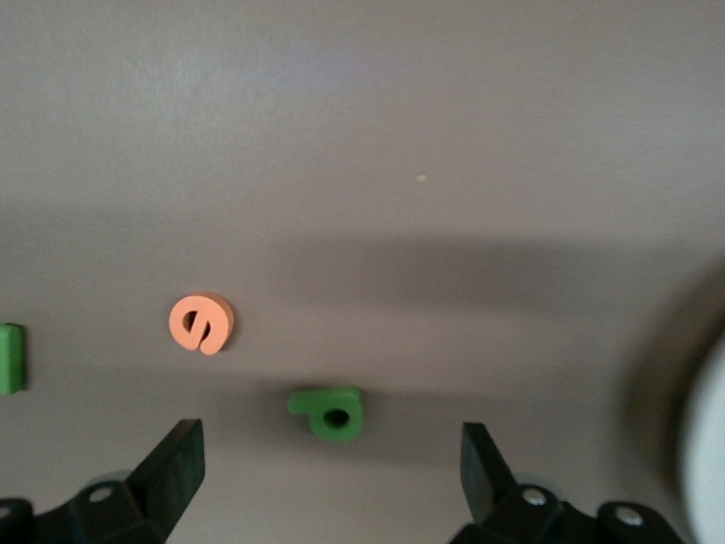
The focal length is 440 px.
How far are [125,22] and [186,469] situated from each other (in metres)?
0.166

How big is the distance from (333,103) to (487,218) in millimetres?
78

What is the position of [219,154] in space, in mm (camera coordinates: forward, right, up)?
(179, -60, 49)

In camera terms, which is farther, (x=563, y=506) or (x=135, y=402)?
(x=135, y=402)

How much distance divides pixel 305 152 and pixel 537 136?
0.095 meters

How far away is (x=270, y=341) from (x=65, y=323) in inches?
3.61

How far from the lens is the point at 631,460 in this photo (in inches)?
8.11

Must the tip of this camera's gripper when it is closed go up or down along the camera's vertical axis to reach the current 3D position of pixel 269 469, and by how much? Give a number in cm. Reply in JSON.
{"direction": "down", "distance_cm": 3.4}

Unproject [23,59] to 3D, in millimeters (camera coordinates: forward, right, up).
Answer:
(171, -134, 84)

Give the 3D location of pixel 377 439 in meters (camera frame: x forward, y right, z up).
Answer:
(0.205, 0.006, -0.077)

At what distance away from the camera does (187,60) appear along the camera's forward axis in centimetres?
17.1

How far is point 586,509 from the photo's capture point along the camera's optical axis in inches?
8.34

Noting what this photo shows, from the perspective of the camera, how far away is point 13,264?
0.188m

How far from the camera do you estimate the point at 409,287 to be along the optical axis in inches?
7.48

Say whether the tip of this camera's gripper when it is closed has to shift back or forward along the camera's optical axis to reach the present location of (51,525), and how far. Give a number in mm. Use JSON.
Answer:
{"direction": "back", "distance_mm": 62}

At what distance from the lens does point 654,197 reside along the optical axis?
182 millimetres

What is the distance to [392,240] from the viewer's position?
7.32 inches

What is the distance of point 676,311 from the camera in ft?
0.627

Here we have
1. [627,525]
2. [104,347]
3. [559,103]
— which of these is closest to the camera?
[627,525]

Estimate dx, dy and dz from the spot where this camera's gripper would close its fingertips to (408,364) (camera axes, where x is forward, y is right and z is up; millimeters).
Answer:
(33, 30, 19)

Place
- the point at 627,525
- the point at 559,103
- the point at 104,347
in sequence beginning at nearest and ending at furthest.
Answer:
the point at 627,525 → the point at 559,103 → the point at 104,347

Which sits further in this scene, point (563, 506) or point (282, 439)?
point (282, 439)

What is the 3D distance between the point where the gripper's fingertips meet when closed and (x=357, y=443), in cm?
4.7

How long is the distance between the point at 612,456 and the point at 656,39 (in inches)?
7.15

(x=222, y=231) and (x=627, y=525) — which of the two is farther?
(x=222, y=231)

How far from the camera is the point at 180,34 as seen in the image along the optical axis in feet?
0.554

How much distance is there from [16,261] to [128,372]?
0.220 feet
